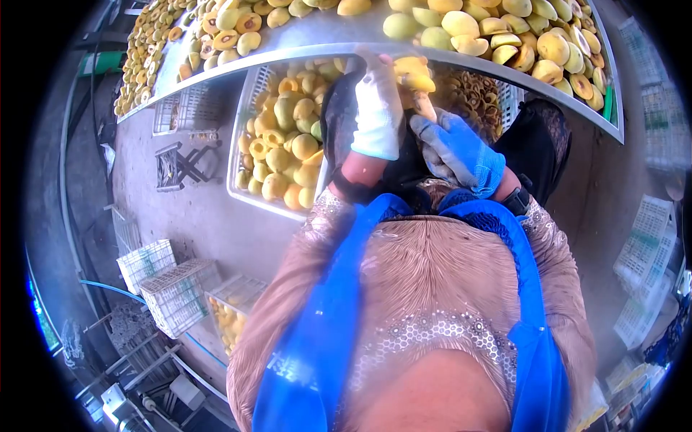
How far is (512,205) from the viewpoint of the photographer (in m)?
0.241

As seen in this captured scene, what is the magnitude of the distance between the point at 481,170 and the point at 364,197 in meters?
0.153

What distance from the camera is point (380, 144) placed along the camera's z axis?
0.808 feet

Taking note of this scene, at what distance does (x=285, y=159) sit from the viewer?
0.573 m

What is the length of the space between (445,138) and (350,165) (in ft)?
0.399

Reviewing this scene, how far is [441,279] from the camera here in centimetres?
19.3

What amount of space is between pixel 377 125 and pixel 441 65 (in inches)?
19.66

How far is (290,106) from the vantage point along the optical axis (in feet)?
1.633

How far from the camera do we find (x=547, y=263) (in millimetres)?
236

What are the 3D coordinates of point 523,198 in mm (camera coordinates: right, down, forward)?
(205, -29, 233)

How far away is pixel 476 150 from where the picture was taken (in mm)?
227

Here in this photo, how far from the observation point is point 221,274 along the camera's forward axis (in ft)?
3.812

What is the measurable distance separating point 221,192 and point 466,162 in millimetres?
1145

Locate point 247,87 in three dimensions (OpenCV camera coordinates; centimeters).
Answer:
(-36.8, -41.4, 52.6)

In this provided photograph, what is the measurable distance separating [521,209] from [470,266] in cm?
12.4

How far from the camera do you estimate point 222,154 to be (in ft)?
2.967

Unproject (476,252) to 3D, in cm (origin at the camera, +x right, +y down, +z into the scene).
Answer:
(11.7, 3.4, 21.0)
